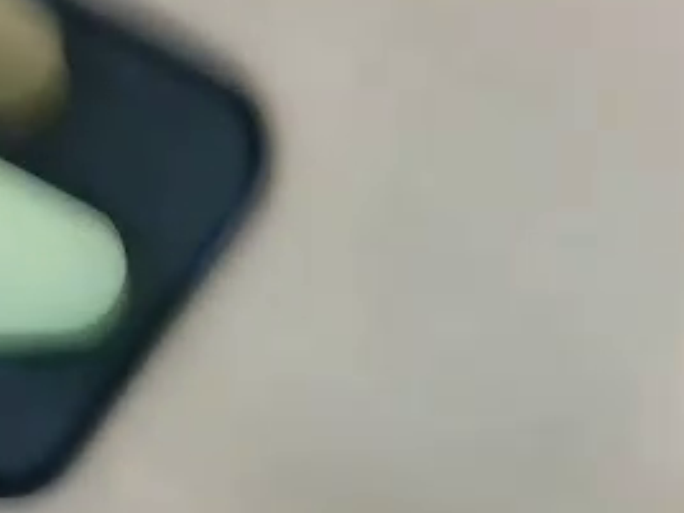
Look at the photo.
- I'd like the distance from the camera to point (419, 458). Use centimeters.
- around 41cm
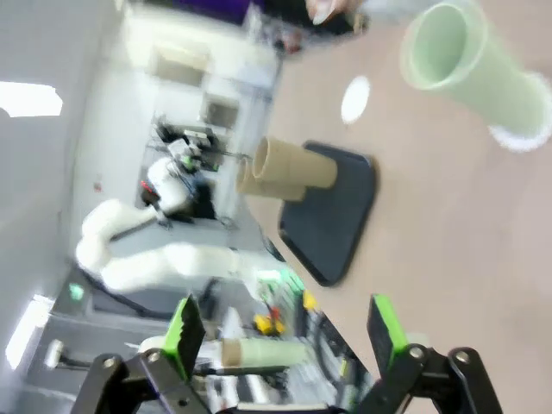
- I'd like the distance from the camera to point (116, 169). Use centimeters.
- around 381cm
